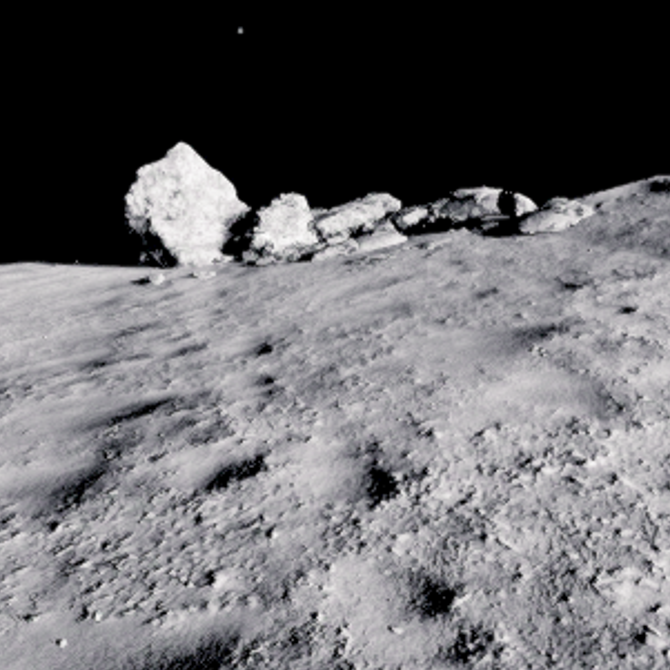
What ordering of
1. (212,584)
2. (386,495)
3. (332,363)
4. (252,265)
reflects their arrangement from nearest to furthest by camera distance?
(212,584)
(386,495)
(332,363)
(252,265)

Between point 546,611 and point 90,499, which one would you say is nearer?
point 546,611

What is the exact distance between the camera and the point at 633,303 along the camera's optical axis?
878cm

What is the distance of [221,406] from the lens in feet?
22.1

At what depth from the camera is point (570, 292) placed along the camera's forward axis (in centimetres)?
956

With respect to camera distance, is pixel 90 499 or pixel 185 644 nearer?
pixel 185 644

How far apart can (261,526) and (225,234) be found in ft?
43.6

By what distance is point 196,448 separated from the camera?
5.68m

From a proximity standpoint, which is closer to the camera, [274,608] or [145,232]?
[274,608]

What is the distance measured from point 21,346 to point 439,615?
28.3 feet

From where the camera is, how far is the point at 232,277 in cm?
1441

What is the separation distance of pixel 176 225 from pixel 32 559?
1348cm

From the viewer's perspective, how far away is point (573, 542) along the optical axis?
402cm

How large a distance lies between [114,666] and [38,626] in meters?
0.59

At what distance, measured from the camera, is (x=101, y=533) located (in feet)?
14.3

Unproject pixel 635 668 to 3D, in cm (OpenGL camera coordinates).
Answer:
(110, -126, -302)

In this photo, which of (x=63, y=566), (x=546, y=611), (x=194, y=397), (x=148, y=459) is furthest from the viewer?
(x=194, y=397)

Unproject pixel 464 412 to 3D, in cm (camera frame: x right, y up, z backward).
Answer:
(97, -60, -597)

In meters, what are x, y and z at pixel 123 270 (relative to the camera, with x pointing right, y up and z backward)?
(-5.03, 1.52, -16.13)

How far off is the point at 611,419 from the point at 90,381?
5327mm

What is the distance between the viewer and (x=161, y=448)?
18.8 feet

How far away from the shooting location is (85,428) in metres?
6.31

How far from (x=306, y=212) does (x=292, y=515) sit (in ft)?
44.6
